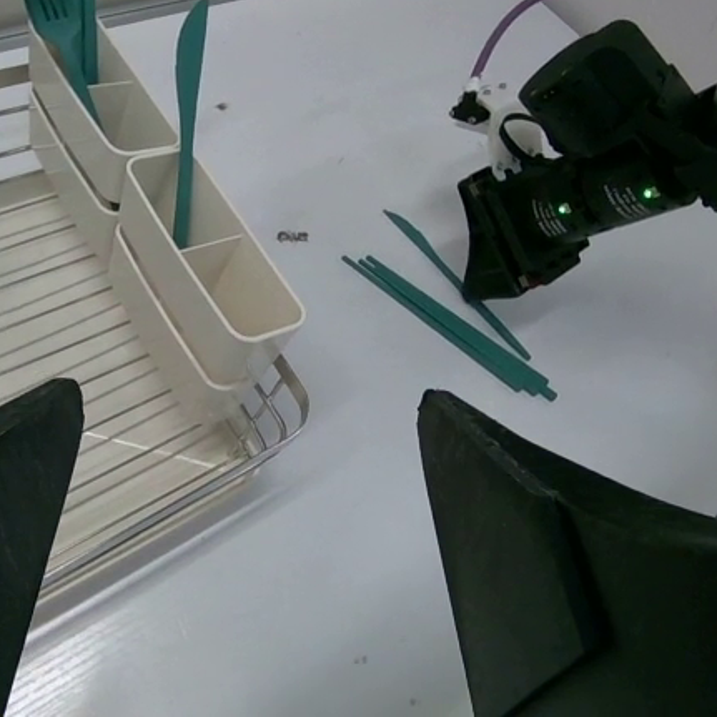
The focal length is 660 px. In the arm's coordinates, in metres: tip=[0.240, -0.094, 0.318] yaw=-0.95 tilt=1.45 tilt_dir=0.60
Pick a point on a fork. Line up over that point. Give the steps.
Fork: pixel (49, 5)
Where the gripper would land: (166, 611)
Error right in the image ≈ -0.102 m
Error up in the image ≈ 0.262 m
Image right, in the arm's axes = (cos(yaw), sin(yaw)) = (cos(-0.95), sin(-0.95)) = (0.582, -0.813)
Image up, in the arm's axes = (-sin(yaw), cos(yaw)) = (0.813, 0.582)
Move = error right × image right + error up × image up = -0.102 × (0.582, -0.813) + 0.262 × (0.813, 0.582) = (0.154, 0.235) m
Target = tip + move = (0.240, -0.094) + (0.154, 0.235) = (0.394, 0.141) m
Distance to move = √(0.154² + 0.235²) = 0.281 m
Lined up before moving (within 0.02 m)? 0.281 ≥ 0.02, so no
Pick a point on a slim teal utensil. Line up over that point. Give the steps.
Slim teal utensil: pixel (193, 34)
Where the gripper would land: (166, 611)
Error right in the image ≈ -0.024 m, ignoring height (the point only appears right of the landing spot because of the viewpoint)
Error up in the image ≈ 0.237 m
Image right, in the arm's axes = (cos(yaw), sin(yaw)) = (cos(-0.95), sin(-0.95)) = (0.582, -0.813)
Image up, in the arm's axes = (-sin(yaw), cos(yaw)) = (0.813, 0.582)
Move = error right × image right + error up × image up = -0.024 × (0.582, -0.813) + 0.237 × (0.813, 0.582) = (0.179, 0.157) m
Target = tip + move = (0.240, -0.094) + (0.179, 0.157) = (0.419, 0.063) m
Distance to move = √(0.179² + 0.157²) = 0.238 m
Lined up before moving (within 0.02 m)? 0.238 ≥ 0.02, so no
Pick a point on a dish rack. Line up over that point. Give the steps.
Dish rack: pixel (4, 267)
Where the gripper would land: (166, 611)
Error right in the image ≈ -0.143 m
Error up in the image ≈ 0.226 m
Image right, in the arm's axes = (cos(yaw), sin(yaw)) = (cos(-0.95), sin(-0.95)) = (0.582, -0.813)
Image up, in the arm's axes = (-sin(yaw), cos(yaw)) = (0.813, 0.582)
Move = error right × image right + error up × image up = -0.143 × (0.582, -0.813) + 0.226 × (0.813, 0.582) = (0.101, 0.248) m
Target = tip + move = (0.240, -0.094) + (0.101, 0.248) = (0.341, 0.154) m
Distance to move = √(0.101² + 0.248²) = 0.268 m
Lined up before moving (within 0.02 m)? 0.268 ≥ 0.02, so no
